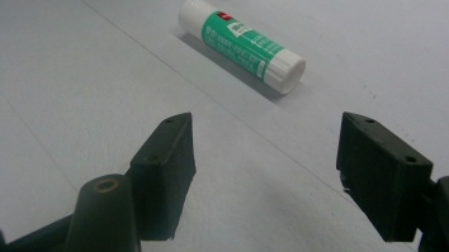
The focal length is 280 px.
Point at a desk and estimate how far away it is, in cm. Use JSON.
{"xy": [69, 80], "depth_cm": 19.2}
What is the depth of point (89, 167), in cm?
15.6
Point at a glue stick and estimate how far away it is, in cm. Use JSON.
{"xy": [240, 43], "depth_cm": 17.5}
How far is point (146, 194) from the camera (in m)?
0.07
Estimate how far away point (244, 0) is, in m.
0.24
